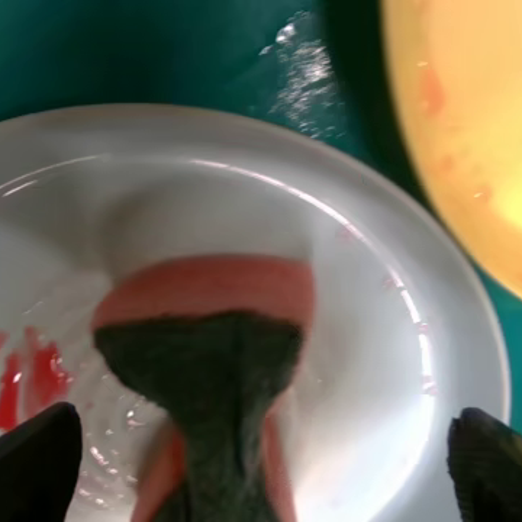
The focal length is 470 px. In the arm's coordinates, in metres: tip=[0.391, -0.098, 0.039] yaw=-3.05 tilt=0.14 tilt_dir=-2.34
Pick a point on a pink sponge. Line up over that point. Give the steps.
Pink sponge: pixel (215, 361)
Where the gripper would land: (257, 397)
Error right in the image ~ -0.009 m
Error up in the image ~ 0.010 m
Image right, in the arm's axes = (cos(yaw), sin(yaw)) = (cos(-3.05), sin(-3.05)) = (-0.996, -0.091)
Image up, in the arm's axes = (-sin(yaw), cos(yaw)) = (0.091, -0.996)
Move = error right * image right + error up * image up = -0.009 * (-0.996, -0.091) + 0.010 * (0.091, -0.996) = (0.010, -0.009) m
Target = tip + move = (0.391, -0.098) + (0.010, -0.009) = (0.401, -0.107) m
Distance to move = sqrt(0.010**2 + (-0.009)**2) = 0.013 m
Lined up before moving (within 0.02 m)? 0.013 < 0.02, so yes
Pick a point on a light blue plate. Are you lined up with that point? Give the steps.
Light blue plate: pixel (411, 361)
Where the gripper would land: (257, 397)
Error right in the image ~ 0.049 m
Error up in the image ~ -0.013 m (as if seen from straight overhead; perspective puts the point's pixel above the landing spot)
Image right, in the arm's axes = (cos(yaw), sin(yaw)) = (cos(-3.05), sin(-3.05)) = (-0.996, -0.091)
Image up, in the arm's axes = (-sin(yaw), cos(yaw)) = (0.091, -0.996)
Move = error right * image right + error up * image up = 0.049 * (-0.996, -0.091) + (-0.013) * (0.091, -0.996) = (-0.050, 0.008) m
Target = tip + move = (0.391, -0.098) + (-0.050, 0.008) = (0.341, -0.090) m
Distance to move = sqrt((-0.050)**2 + 0.008**2) = 0.051 m
Lined up (within 0.02 m)? 0.051 >= 0.02, so no
